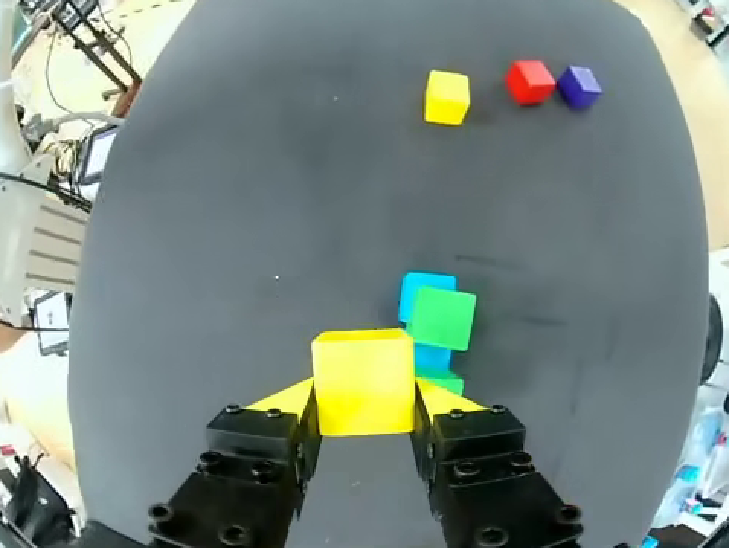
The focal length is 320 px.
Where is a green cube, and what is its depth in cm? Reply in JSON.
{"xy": [444, 313], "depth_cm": 15.8}
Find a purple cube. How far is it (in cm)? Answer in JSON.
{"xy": [578, 86], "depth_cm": 21.9}
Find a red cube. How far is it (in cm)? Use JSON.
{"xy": [531, 84], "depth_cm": 21.4}
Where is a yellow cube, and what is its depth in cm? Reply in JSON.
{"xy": [447, 89], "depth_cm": 20.9}
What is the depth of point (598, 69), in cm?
25.5
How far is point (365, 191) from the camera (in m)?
0.23
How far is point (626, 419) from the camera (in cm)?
20.3
